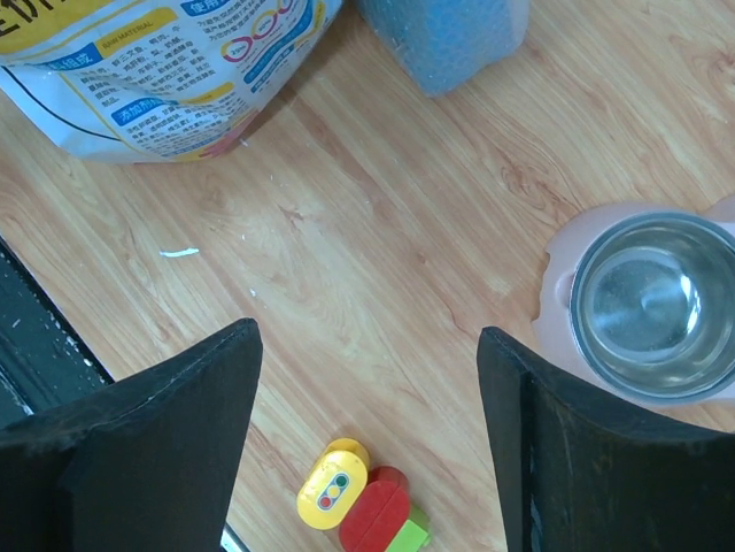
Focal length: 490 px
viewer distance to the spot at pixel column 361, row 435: 400 mm
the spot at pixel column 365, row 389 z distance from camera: 401 mm
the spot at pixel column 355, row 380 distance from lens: 402 mm
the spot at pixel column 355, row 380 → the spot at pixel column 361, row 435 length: 45 mm
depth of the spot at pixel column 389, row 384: 399 mm
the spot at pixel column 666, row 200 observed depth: 384 mm
